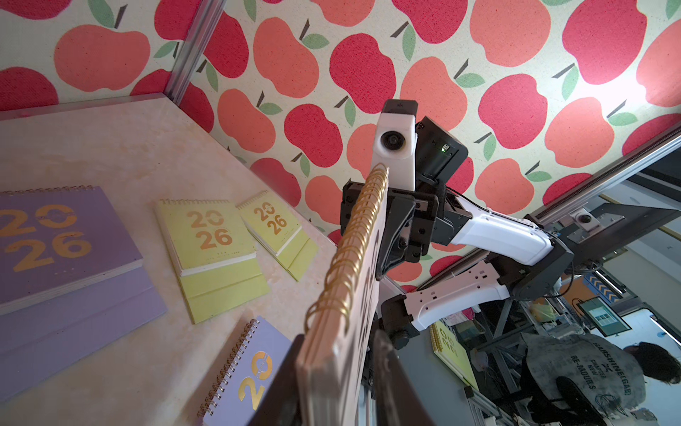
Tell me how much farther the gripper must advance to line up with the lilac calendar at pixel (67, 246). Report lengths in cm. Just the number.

18.5

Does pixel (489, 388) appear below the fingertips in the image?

yes

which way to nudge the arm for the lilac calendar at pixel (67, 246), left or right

left

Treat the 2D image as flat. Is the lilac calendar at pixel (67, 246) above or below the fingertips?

above

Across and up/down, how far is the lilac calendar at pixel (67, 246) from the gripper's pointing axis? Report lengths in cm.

left by 33.9 and down by 8.7

